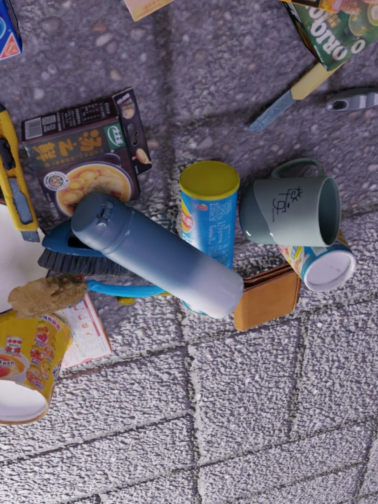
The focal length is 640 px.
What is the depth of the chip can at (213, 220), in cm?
82.3
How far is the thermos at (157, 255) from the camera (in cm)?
74.1
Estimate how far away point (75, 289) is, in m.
0.795
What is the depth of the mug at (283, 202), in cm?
79.1
